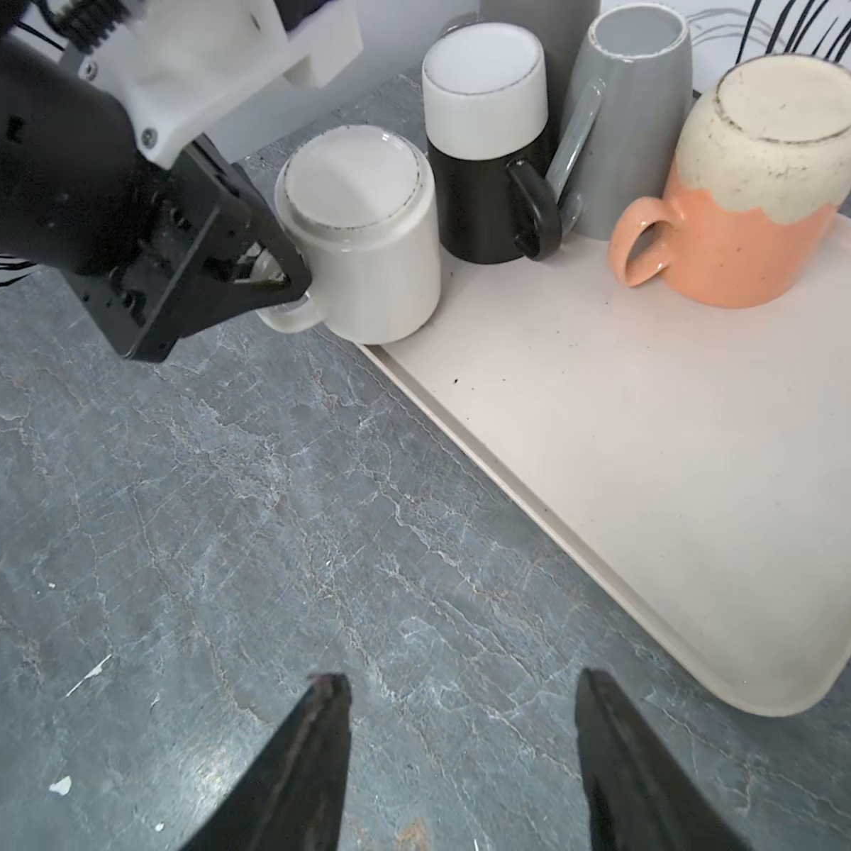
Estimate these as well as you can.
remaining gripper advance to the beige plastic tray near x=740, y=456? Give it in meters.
0.16m.

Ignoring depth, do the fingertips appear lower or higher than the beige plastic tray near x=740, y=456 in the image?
Lower.

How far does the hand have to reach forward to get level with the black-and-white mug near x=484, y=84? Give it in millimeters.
243mm.

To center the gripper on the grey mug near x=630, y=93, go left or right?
Right.

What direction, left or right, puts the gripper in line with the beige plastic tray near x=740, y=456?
Right.

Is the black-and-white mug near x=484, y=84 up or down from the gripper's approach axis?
Up.

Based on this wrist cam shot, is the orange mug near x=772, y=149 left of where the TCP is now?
No.

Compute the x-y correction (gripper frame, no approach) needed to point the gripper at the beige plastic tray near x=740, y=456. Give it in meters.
Right by 0.15m and down by 0.04m.

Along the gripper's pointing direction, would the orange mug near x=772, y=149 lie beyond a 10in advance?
No.

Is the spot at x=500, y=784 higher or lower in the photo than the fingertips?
Lower.

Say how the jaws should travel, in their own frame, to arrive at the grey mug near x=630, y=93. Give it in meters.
Right by 0.10m, up by 0.12m and forward by 0.24m.

